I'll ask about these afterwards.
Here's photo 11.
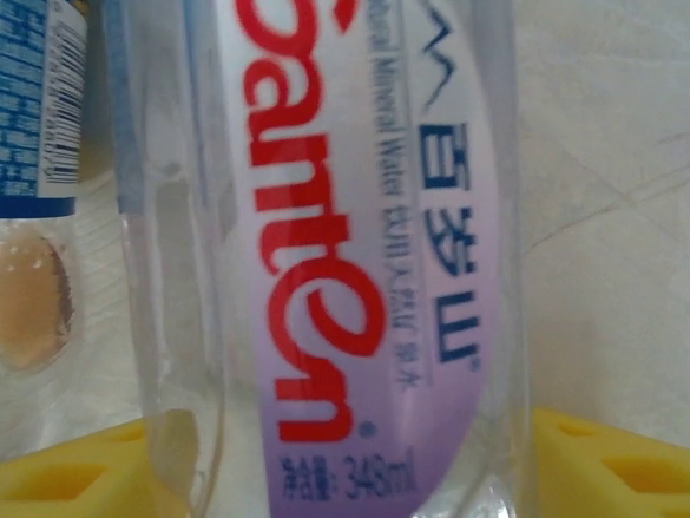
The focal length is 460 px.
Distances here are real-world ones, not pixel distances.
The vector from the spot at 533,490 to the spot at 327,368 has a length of five centimetres.
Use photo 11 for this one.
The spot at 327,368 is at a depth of six centimetres.
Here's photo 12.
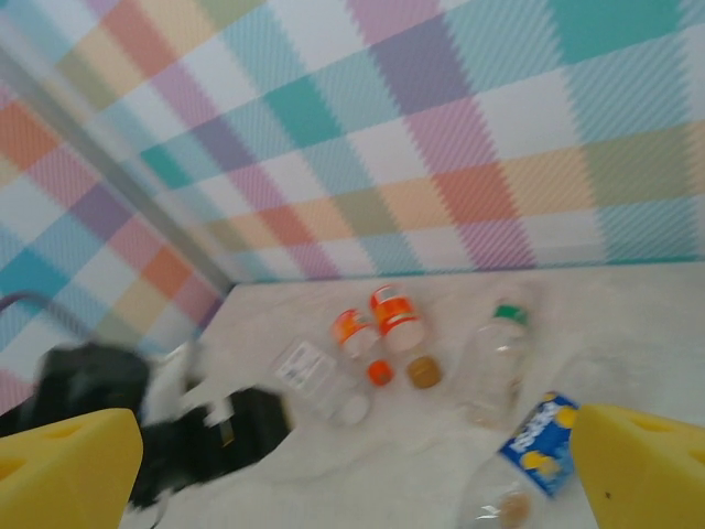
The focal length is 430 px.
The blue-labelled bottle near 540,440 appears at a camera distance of thirty-seven centimetres.
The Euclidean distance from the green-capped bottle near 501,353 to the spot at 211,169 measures fifty-four centimetres.
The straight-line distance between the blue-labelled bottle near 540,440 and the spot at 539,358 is fourteen centimetres.
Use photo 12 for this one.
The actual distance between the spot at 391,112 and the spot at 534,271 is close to twenty-eight centimetres.
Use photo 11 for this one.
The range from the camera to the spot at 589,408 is nine centimetres.
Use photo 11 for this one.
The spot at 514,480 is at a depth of nine centimetres.
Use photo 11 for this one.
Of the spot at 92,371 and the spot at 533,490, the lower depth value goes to the spot at 533,490.
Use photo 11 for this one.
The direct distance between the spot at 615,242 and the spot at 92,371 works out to twelve centimetres.
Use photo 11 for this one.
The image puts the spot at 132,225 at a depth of ten centimetres.
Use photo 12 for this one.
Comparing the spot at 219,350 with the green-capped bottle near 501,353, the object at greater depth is the spot at 219,350.
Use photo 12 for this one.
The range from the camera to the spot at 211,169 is seventy-three centimetres.
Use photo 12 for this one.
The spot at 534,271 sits fifty-eight centimetres from the camera.
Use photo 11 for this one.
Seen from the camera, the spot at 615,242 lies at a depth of nine centimetres.
